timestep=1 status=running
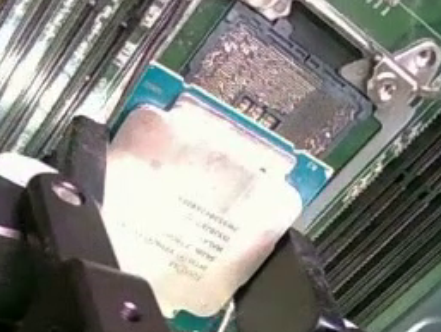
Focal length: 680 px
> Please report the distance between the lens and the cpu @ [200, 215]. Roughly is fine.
6 inches
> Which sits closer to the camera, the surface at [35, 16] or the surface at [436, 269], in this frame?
The surface at [35, 16]
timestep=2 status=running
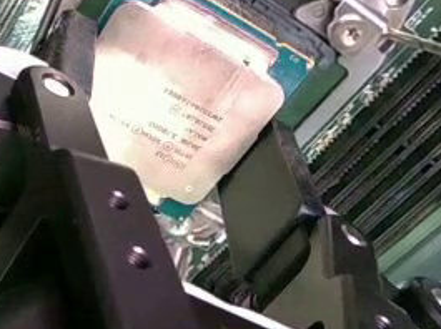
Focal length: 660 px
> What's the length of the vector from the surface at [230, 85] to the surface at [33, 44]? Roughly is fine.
2 inches
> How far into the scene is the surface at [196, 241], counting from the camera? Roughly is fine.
8 inches
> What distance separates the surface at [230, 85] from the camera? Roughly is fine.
6 inches
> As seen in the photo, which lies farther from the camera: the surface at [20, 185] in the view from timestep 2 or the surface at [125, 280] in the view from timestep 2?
The surface at [20, 185] in the view from timestep 2
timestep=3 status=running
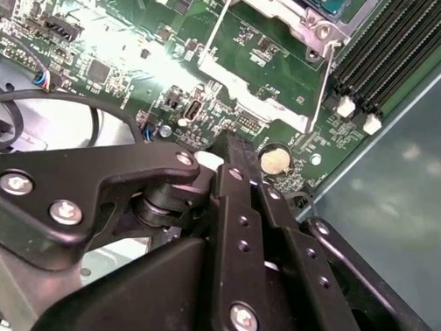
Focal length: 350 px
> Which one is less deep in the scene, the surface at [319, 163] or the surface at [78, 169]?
The surface at [78, 169]
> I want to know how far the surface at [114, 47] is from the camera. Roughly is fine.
8 inches
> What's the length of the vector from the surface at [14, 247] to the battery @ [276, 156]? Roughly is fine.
7 inches
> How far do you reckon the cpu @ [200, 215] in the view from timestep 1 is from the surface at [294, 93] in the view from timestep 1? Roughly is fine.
3 inches
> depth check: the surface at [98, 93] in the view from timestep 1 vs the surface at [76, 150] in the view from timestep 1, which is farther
The surface at [98, 93] in the view from timestep 1
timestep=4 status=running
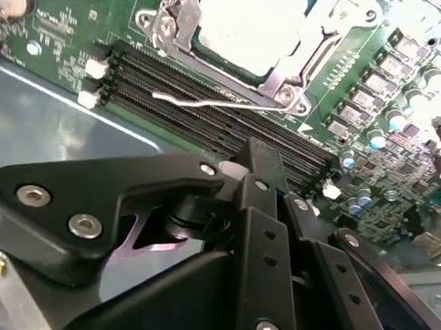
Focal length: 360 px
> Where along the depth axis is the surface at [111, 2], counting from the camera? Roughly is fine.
7 inches
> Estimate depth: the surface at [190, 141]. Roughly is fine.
9 inches
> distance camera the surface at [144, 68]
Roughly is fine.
8 inches
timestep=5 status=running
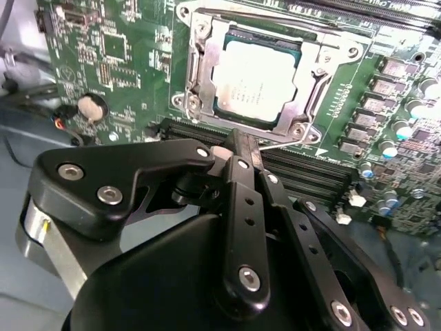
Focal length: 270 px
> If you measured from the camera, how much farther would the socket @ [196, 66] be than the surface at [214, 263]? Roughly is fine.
4 inches
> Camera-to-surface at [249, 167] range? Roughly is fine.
5 inches
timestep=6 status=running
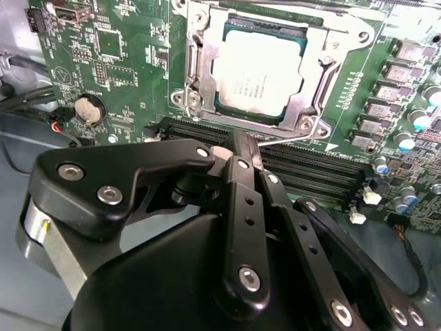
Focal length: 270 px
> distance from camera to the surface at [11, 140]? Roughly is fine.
9 inches
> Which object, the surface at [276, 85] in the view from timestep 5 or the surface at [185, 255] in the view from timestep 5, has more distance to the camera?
The surface at [276, 85] in the view from timestep 5
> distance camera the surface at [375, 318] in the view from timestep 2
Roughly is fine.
4 inches
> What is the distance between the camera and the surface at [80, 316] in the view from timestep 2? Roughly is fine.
3 inches
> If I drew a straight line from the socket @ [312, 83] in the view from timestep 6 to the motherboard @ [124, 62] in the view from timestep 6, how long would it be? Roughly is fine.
5 inches
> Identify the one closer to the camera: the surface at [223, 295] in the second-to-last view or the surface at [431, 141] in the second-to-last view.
The surface at [223, 295] in the second-to-last view
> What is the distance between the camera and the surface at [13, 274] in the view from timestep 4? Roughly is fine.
3 inches
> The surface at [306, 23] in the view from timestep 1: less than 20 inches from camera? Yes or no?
Yes
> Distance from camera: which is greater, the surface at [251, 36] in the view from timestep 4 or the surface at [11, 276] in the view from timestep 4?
The surface at [251, 36] in the view from timestep 4
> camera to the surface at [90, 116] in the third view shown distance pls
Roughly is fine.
9 inches
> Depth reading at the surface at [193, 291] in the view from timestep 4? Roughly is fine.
3 inches
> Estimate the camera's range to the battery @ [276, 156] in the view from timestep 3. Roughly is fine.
9 inches
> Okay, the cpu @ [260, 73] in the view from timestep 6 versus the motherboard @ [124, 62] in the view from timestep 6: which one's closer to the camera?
The cpu
